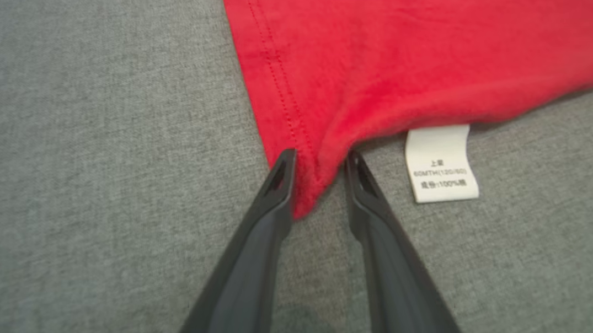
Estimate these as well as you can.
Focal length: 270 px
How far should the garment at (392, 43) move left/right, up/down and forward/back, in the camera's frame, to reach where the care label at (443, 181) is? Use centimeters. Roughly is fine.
1 centimeter to the right, 6 centimeters down, 3 centimeters back

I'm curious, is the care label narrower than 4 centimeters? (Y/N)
Y

